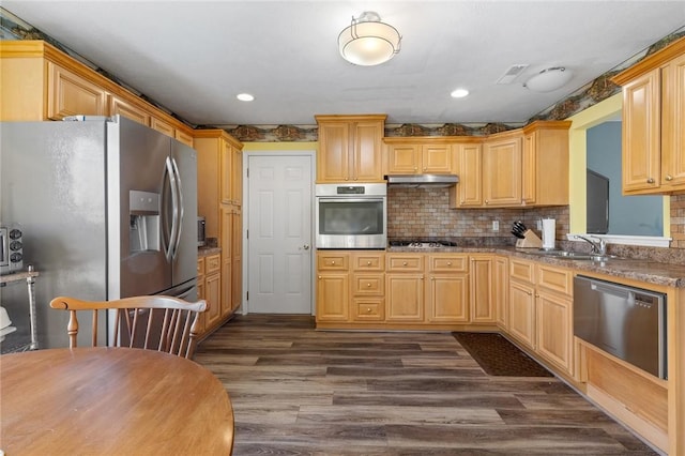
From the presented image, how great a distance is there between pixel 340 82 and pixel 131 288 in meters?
2.23

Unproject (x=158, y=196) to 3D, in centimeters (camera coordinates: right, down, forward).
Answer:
(-121, -21, 219)

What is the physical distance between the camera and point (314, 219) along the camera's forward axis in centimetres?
426

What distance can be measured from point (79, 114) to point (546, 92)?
378 centimetres

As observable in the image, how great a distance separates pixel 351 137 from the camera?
3.76 meters

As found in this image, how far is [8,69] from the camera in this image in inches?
75.5

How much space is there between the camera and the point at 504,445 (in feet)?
5.80

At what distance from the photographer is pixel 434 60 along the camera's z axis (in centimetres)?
252

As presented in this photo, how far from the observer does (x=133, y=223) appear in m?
2.07

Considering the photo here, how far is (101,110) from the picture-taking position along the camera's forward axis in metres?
2.36

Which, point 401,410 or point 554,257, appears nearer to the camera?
point 401,410

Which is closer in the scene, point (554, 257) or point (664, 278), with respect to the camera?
point (664, 278)

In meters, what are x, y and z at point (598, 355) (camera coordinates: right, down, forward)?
(1.72, 0.86, 2.24)

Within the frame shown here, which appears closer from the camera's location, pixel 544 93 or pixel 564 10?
pixel 564 10

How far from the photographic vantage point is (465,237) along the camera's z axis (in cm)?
414

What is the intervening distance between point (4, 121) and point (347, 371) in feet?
8.96

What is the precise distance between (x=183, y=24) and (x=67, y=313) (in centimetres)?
185

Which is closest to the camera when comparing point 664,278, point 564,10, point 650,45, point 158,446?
point 158,446

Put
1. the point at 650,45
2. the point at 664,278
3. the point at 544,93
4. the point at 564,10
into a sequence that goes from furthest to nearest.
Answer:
the point at 544,93 > the point at 650,45 > the point at 564,10 > the point at 664,278

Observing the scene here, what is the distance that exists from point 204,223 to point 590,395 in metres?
3.64

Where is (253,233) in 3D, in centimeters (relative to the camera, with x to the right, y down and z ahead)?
(-117, 8, 434)

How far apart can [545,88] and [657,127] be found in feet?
3.46

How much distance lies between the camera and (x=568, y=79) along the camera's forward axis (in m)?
2.75
